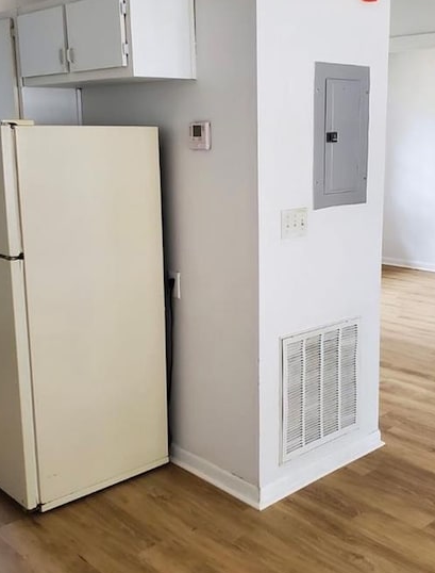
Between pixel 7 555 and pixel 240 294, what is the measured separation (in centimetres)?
131

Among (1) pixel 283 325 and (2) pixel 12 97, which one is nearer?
(1) pixel 283 325

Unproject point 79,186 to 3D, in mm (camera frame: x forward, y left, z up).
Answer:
(2808, 546, 395)

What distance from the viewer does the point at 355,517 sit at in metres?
2.86

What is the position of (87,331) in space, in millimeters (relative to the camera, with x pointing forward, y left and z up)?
(2946, 535, -186)

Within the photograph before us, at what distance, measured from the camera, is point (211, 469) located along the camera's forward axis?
316cm

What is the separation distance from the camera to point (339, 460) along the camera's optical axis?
10.8 feet

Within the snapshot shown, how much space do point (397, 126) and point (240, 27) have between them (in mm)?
5373

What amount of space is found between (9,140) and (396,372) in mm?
2920

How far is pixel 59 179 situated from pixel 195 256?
0.67 m

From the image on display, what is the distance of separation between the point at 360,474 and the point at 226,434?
67 cm

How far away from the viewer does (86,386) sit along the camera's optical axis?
298cm

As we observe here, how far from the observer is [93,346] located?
297 centimetres

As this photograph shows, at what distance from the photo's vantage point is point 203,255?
3.02 m

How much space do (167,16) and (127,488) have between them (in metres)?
1.99

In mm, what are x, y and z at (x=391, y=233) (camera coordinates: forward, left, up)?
(7834, -1963, 593)

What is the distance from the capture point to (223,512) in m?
2.91

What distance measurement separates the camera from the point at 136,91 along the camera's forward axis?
321 cm

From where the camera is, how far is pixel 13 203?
2.67m

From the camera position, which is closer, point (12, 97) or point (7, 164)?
point (7, 164)

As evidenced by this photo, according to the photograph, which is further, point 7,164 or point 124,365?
point 124,365
